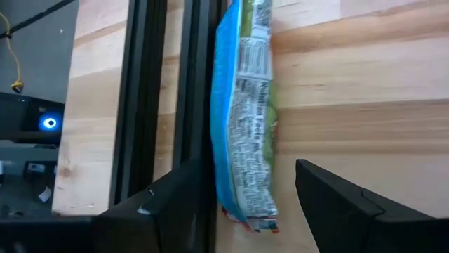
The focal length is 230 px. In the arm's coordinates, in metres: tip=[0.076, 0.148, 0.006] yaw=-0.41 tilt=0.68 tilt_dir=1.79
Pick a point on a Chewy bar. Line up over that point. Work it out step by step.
Chewy bar: pixel (243, 117)
Where the gripper would land: (247, 168)
Offset right in the image ≈ 0.000 m
Offset up in the image ≈ 0.026 m
Image right, in the arm's axes = (cos(yaw), sin(yaw)) = (cos(-0.41), sin(-0.41)) = (0.917, -0.399)
Image up, in the arm's axes = (-sin(yaw), cos(yaw)) = (0.399, 0.917)
Move = offset right × image right + offset up × image up = 0.000 × (0.917, -0.399) + 0.026 × (0.399, 0.917) = (0.010, 0.024) m
New position = tip + move = (0.076, 0.148) + (0.010, 0.024) = (0.086, 0.172) m
Distance to move = √(0.010² + 0.024²) = 0.026 m
Lined up already (within 0.02 m)? 0.026 ≥ 0.02, so no
